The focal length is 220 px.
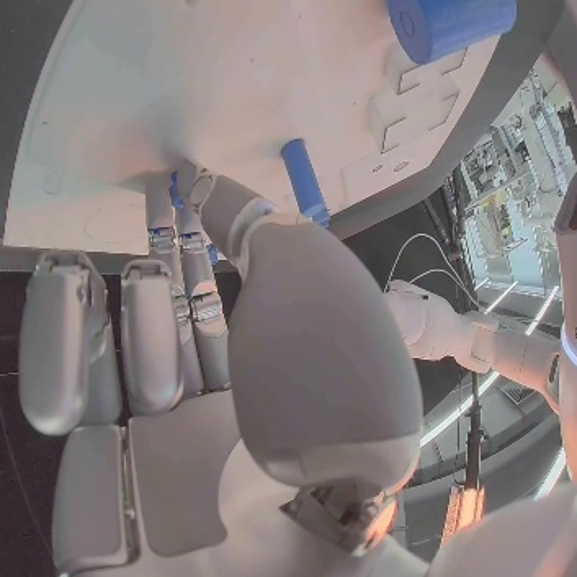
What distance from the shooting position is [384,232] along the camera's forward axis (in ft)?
2.467

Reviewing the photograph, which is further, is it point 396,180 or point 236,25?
point 396,180

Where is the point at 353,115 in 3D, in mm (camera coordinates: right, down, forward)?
(53, -100, 142)

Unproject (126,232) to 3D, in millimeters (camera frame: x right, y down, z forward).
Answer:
(-148, -39, 164)

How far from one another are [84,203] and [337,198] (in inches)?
11.55

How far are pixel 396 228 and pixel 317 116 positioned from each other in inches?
28.27

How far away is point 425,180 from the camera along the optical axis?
0.436 m

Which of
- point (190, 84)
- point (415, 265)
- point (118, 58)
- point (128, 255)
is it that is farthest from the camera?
point (415, 265)

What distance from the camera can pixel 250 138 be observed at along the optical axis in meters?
0.128

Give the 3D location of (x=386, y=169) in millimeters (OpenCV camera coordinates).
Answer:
(130, -117, 256)

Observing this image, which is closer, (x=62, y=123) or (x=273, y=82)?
(x=62, y=123)

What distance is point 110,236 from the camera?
155 mm

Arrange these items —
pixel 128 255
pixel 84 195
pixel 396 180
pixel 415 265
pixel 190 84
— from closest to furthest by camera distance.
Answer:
pixel 190 84 → pixel 84 195 → pixel 128 255 → pixel 396 180 → pixel 415 265

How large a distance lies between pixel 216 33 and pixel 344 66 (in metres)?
0.074

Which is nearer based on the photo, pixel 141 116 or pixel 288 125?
pixel 141 116

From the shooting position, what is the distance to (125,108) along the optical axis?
6.7cm

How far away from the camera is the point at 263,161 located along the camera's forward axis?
0.514 ft

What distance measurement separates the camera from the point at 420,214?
727 millimetres

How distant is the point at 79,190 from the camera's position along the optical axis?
0.297 ft

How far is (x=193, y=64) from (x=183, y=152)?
0.175 feet

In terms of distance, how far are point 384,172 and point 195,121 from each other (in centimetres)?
25.2

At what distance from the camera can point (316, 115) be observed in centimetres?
13.0
